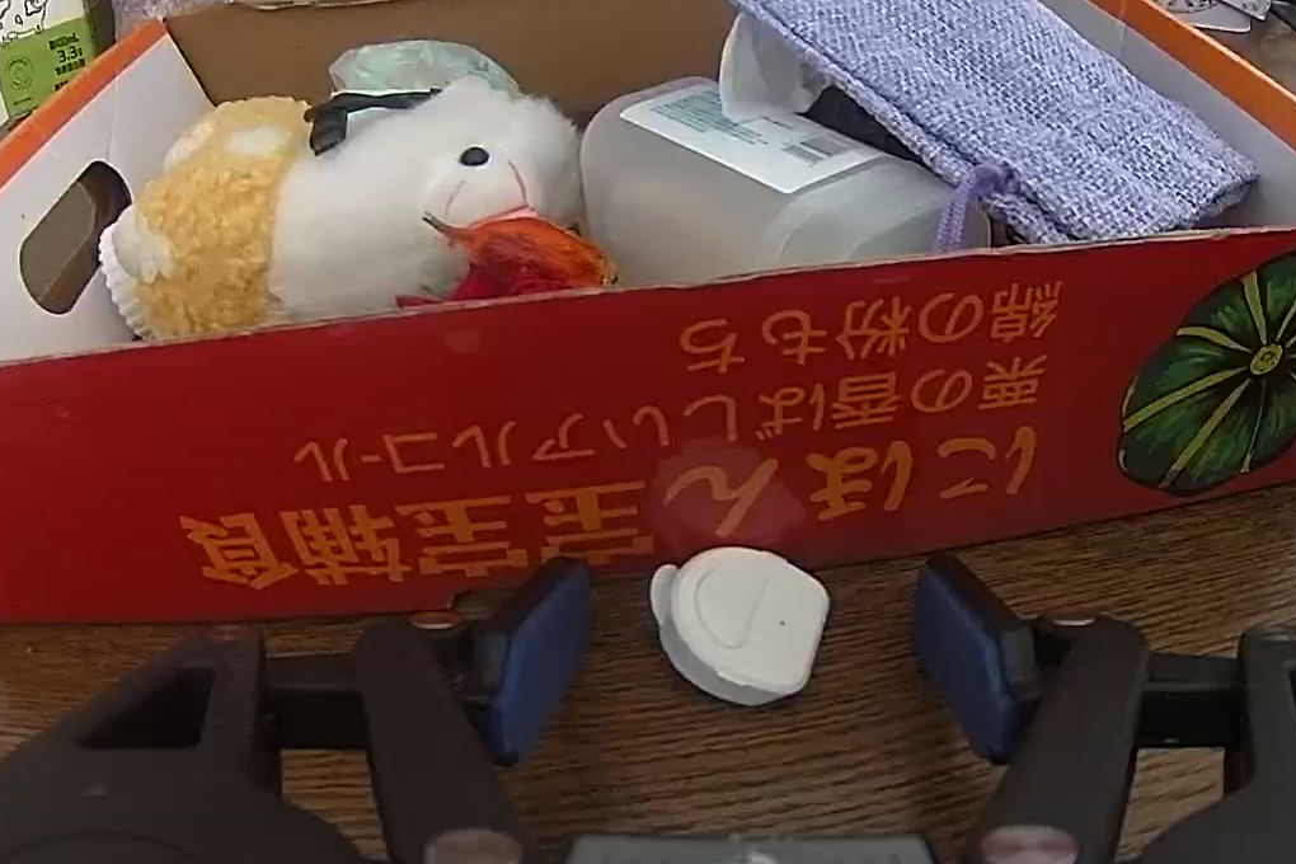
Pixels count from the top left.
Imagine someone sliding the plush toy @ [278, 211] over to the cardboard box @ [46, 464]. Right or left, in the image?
left
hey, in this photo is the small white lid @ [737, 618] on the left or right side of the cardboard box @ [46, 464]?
right
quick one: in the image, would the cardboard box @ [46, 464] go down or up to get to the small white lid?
down
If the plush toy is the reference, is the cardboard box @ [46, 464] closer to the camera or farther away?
closer
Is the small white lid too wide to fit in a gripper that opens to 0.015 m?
yes
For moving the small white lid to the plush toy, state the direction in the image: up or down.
up
